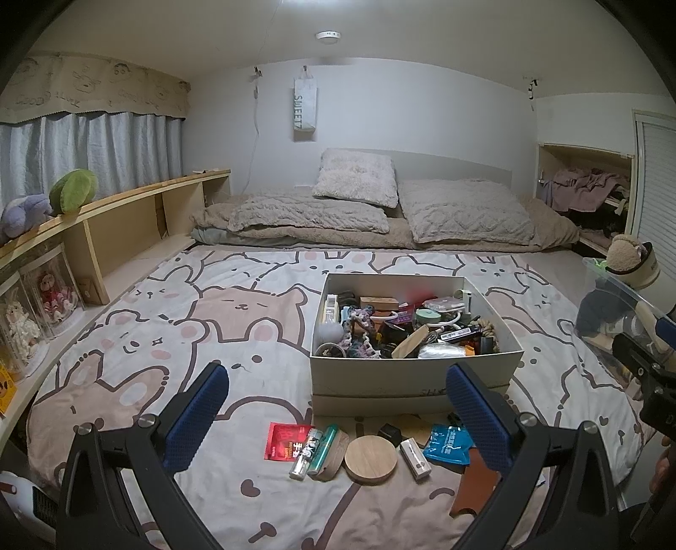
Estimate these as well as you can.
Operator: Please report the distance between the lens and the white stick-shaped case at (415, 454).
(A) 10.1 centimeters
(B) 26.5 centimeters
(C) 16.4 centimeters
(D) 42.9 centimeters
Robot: B
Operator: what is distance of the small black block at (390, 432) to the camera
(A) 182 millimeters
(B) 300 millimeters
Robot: B
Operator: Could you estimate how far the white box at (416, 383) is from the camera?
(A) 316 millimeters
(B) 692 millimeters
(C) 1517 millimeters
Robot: A
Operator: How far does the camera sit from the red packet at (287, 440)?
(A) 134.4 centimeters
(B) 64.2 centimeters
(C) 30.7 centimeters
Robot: C
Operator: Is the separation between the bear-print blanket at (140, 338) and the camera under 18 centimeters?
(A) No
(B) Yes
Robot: A
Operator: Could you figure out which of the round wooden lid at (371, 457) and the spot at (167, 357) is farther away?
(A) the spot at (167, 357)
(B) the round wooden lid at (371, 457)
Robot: A
